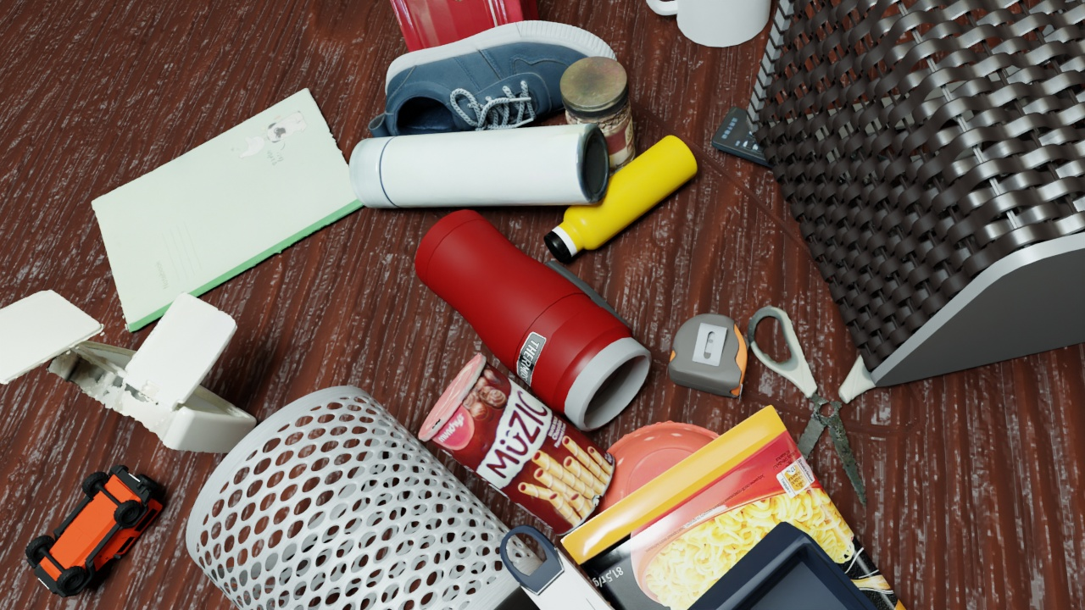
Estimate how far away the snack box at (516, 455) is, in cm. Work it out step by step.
Opposite edges: (442, 393), (599, 503)
Physical size across the view ≈ 13.4 cm
Size in pixels = √((599 − 442)² + (503 − 393)²) = 192 px
Focal length ≈ 780 px
Distance = focal length × physical size ÷ size in pixels = 780 × 13.4 ÷ 192 = 54.4 cm
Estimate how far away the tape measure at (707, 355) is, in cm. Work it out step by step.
Opposite edges: (713, 313), (713, 394)
Physical size across the view ≈ 6.2 cm
Size in pixels = 394 − 313 = 81 px
Distance = focal length × physical size ÷ size in pixels = 780 × 6.2 ÷ 81 = 59.7 cm
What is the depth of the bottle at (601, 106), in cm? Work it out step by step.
Opposite edges: (598, 56), (612, 171)
Physical size across the view ≈ 10.1 cm
Size in pixels = √((612 − 598)² + (171 − 56)²) = 116 px
Distance = focal length × physical size ÷ size in pixels = 780 × 10.1 ÷ 116 = 67.9 cm
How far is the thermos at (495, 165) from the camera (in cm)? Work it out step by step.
Opposite edges: (349, 169), (609, 164)
Physical size across the view ≈ 22.6 cm
Size in pixels = √((609 − 349)² + (169 − 164)²) = 260 px
Distance = focal length × physical size ÷ size in pixels = 780 × 22.6 ÷ 260 = 67.8 cm
